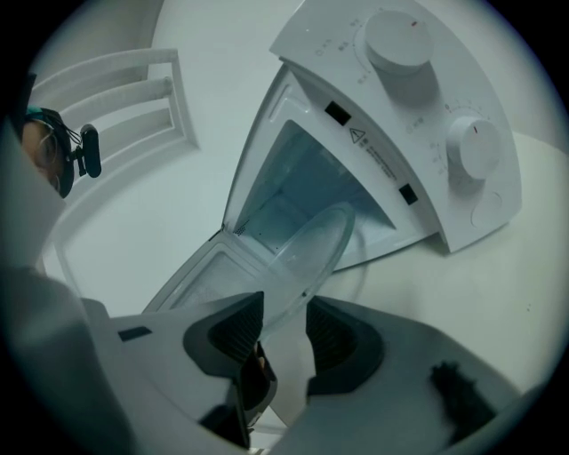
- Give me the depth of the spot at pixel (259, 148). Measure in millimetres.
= 145
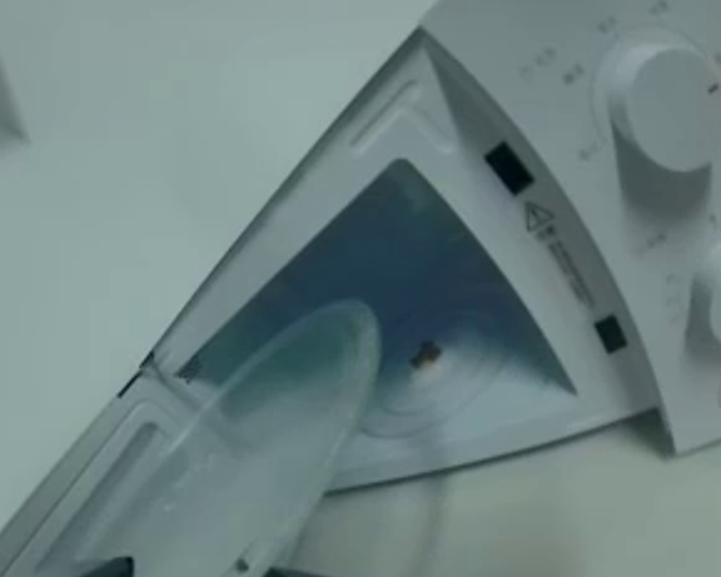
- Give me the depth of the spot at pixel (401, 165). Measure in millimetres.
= 193
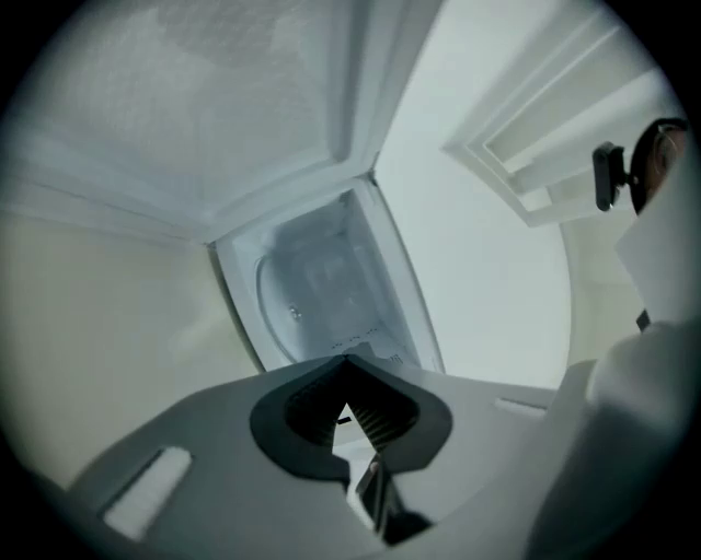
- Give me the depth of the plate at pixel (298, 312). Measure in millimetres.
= 355
